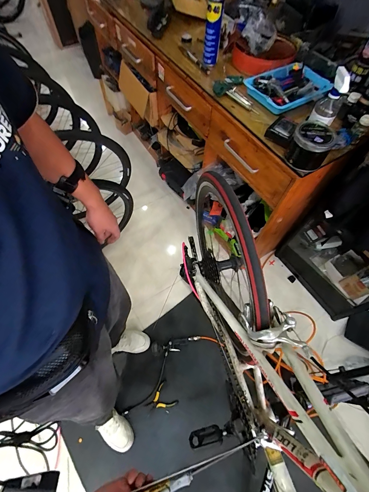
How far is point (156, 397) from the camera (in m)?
1.123
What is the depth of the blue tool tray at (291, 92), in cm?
98.0
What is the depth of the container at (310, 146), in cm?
77.5
